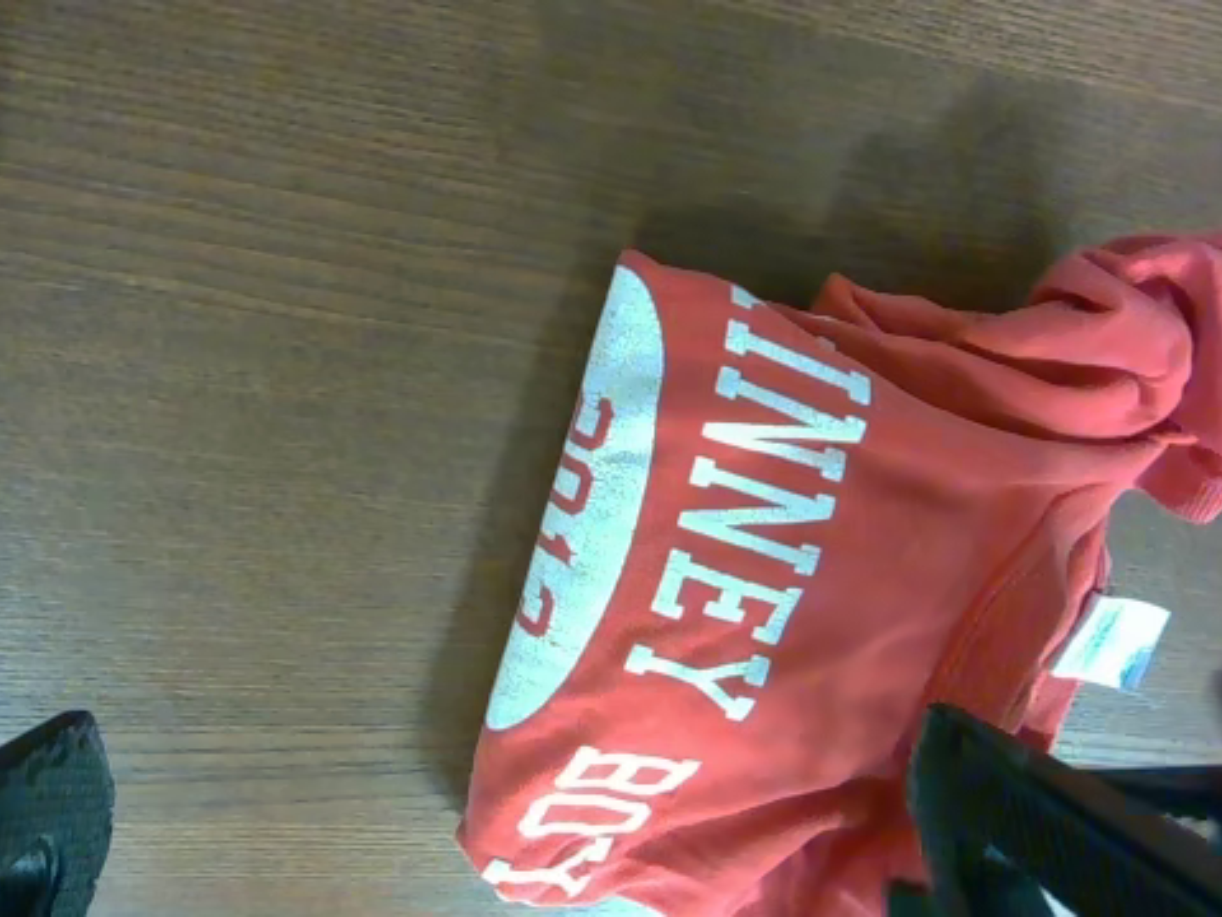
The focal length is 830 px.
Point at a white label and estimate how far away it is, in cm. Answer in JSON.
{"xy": [1113, 645], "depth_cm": 29.6}
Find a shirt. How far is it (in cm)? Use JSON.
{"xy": [795, 587], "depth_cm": 24.0}
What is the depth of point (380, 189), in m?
0.238
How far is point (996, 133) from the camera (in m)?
0.265
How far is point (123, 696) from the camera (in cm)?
26.7
